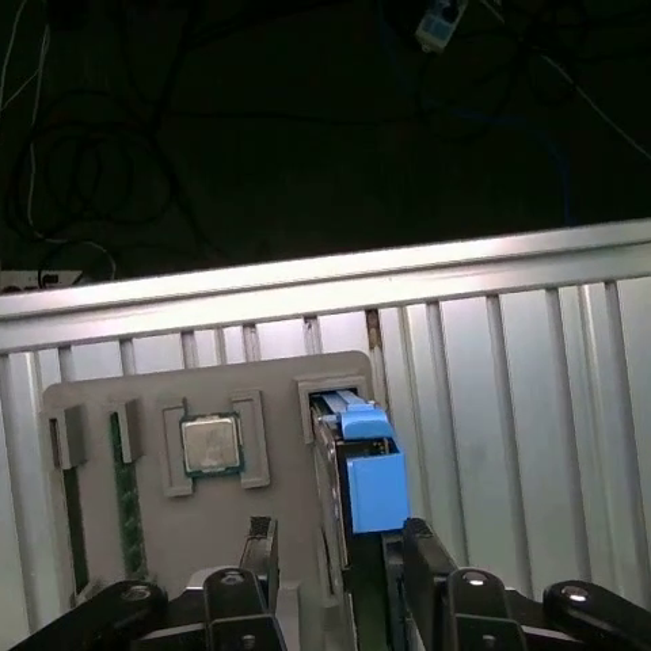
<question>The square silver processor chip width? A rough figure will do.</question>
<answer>roughly 34 mm</answer>
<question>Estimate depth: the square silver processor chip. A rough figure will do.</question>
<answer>roughly 324 mm</answer>
